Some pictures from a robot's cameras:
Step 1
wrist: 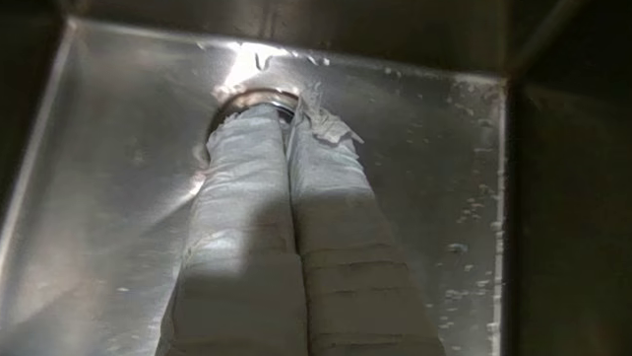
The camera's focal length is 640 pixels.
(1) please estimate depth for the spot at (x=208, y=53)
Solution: Estimated at 0.650 metres.
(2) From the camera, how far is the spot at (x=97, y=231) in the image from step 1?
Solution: 0.576 metres.
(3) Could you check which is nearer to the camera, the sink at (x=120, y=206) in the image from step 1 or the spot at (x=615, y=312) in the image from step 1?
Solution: The spot at (x=615, y=312) in the image from step 1 is closer.
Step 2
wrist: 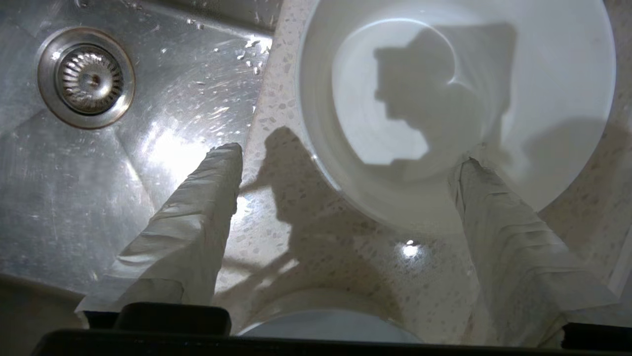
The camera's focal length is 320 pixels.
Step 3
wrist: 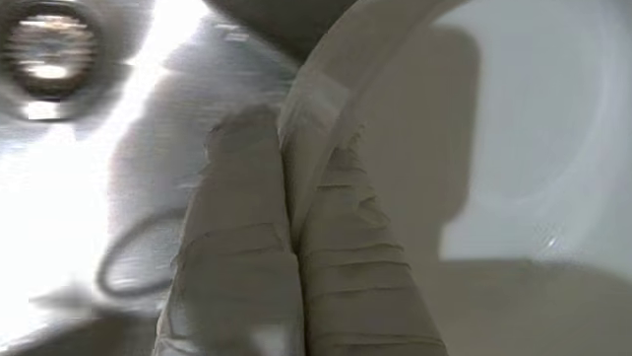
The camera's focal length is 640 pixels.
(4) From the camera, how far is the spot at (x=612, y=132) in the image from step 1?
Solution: The camera is 0.479 metres from the spot at (x=612, y=132) in the image from step 1.
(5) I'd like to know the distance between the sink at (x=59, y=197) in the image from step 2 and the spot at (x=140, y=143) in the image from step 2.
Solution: Around 0.126 metres.
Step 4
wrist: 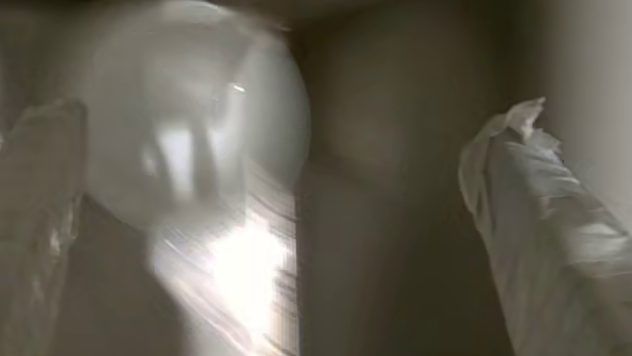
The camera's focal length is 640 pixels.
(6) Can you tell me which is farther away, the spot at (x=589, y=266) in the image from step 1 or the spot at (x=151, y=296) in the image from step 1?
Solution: The spot at (x=151, y=296) in the image from step 1 lies farther out.
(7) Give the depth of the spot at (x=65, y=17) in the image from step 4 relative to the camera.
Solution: It's 0.332 metres away.
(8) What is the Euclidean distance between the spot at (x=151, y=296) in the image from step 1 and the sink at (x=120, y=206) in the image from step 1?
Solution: 0.091 metres
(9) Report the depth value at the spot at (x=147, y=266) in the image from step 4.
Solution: That's 0.378 metres.
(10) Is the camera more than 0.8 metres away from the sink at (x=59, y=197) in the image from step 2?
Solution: No
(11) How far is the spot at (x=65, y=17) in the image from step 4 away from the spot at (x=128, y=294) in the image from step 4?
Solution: 0.168 metres
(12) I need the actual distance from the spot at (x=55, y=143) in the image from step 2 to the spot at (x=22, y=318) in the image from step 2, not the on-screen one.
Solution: About 0.205 metres apart.
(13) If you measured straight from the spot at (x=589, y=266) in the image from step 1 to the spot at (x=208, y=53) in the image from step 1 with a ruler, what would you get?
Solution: 0.397 metres or so.
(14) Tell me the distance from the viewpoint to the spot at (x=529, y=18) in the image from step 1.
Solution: Approximately 0.583 metres.
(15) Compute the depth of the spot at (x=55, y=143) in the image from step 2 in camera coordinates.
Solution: 0.386 metres or so.
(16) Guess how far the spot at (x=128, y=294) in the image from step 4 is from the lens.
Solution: The depth is 0.375 metres.
